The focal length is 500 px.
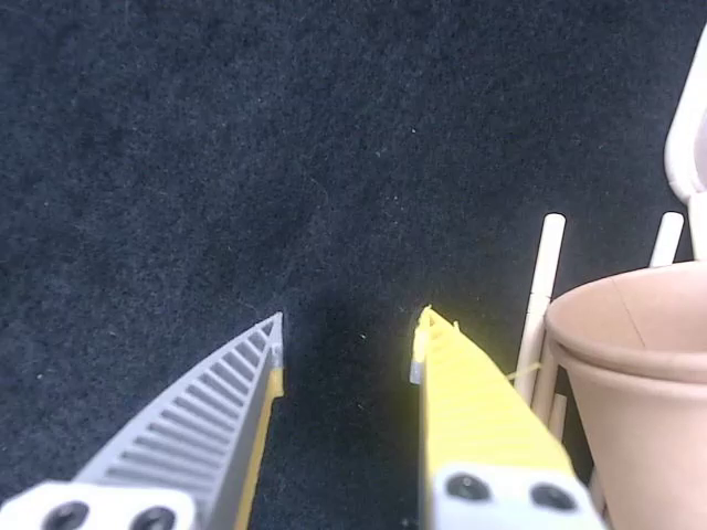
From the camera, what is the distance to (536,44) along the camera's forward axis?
158mm

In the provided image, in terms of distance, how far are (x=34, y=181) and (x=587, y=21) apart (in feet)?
0.575

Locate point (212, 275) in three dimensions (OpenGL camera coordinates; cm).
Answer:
(-4.1, -0.3, -14.8)

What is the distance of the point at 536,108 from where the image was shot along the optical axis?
158 mm

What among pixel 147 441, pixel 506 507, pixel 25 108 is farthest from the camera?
pixel 25 108

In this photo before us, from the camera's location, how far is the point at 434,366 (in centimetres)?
10.9

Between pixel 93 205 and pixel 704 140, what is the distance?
0.614 feet

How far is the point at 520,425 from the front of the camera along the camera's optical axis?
90mm

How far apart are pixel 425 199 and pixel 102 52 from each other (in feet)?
0.343

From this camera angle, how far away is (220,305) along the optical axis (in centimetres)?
14.8

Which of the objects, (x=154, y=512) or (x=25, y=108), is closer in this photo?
(x=154, y=512)

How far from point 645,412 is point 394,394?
68 mm

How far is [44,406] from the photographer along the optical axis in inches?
5.68

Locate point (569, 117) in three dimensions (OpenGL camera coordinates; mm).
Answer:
(69, 47, -158)

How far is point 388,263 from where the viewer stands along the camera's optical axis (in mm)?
153

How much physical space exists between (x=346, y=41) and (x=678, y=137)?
0.109m

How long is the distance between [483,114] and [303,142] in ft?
0.186

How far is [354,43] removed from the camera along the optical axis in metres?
0.152

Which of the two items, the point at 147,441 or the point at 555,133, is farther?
the point at 555,133

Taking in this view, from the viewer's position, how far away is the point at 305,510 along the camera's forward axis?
150 millimetres

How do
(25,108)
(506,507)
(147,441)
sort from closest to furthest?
(506,507) → (147,441) → (25,108)

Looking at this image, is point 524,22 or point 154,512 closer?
point 154,512

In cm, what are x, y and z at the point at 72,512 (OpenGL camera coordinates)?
(-4.1, -3.6, -7.4)
